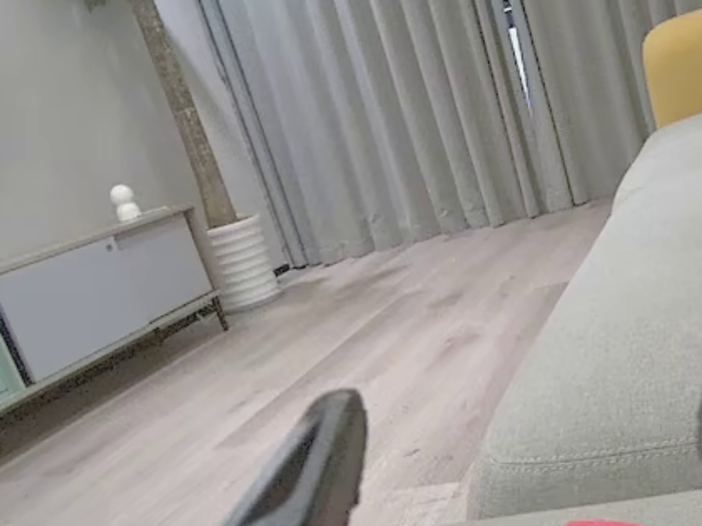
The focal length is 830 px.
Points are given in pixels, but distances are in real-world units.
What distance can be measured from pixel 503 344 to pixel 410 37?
2.158m

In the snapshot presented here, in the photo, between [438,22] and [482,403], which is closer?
[482,403]

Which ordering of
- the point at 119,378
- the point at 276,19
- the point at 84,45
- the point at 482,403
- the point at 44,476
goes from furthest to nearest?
1. the point at 276,19
2. the point at 84,45
3. the point at 119,378
4. the point at 44,476
5. the point at 482,403

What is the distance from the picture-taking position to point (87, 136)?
339.6 centimetres

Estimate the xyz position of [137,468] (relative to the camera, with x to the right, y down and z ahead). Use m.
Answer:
(-0.481, 0.476, 1.988)

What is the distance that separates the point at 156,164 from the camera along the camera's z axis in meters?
3.671

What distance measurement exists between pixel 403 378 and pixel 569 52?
81.95 inches

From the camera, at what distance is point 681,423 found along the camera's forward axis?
54.8cm

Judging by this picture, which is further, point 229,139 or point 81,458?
point 229,139

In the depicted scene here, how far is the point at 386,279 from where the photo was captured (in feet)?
10.780

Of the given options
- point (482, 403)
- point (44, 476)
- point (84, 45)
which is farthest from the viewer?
point (84, 45)

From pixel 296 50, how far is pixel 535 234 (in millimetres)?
1480

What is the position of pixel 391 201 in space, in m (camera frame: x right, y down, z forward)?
(0.203, -0.291, 4.005)

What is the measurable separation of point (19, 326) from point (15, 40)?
122.5 centimetres

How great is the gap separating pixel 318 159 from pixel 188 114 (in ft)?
2.459

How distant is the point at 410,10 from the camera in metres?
3.746

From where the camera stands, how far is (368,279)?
339.9 centimetres

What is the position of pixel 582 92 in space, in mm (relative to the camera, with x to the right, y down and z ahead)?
(995, -741, 3522)

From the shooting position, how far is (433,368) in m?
2.000

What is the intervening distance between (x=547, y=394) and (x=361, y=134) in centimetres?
339.0

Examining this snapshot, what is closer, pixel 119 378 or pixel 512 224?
pixel 119 378

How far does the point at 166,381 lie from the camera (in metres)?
2.757

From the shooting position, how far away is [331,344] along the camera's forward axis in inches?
99.55
